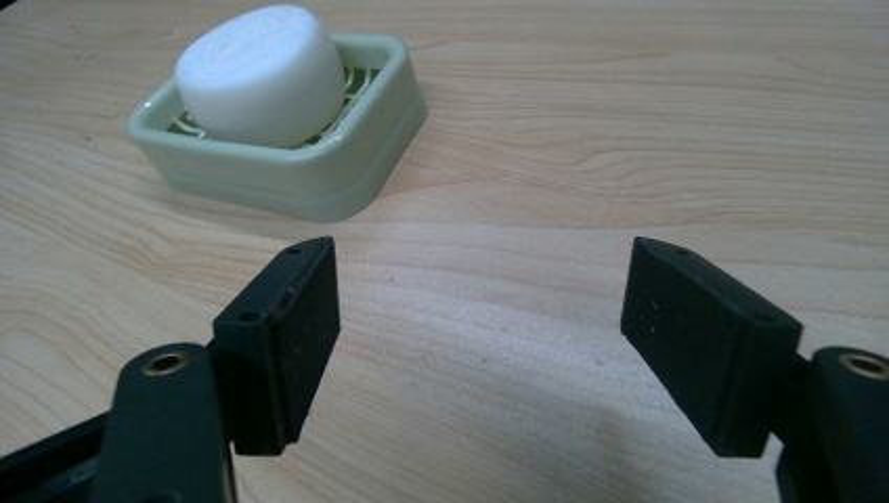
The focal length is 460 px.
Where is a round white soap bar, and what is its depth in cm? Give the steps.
Pixel: (261, 82)
Edges: (194, 117), (335, 46)
Span in pixels = sqrt((335 - 194)**2 + (117 - 46)**2) = 158 px
Actual span ~ 6.3 cm
Depth = focal length * actual span / span in pixels = 460 * 6.3 / 158 = 18.3 cm
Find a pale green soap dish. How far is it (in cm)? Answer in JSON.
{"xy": [315, 181], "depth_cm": 17.1}
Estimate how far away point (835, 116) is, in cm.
16.9
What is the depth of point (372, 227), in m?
0.182
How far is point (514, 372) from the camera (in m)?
0.137
